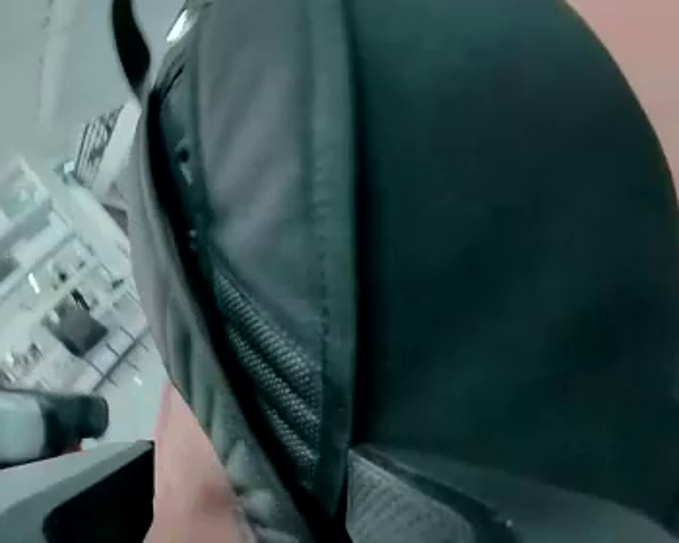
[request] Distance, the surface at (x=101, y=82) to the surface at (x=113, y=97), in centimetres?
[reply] about 56.3 centimetres
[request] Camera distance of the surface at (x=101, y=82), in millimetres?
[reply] about 2679 millimetres
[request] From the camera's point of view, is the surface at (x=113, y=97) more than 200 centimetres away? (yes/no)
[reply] yes
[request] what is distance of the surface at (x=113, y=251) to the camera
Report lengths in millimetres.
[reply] about 2819 millimetres
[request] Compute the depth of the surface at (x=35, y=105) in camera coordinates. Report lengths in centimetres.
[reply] about 197.5 centimetres
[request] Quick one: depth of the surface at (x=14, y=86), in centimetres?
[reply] about 147.9 centimetres
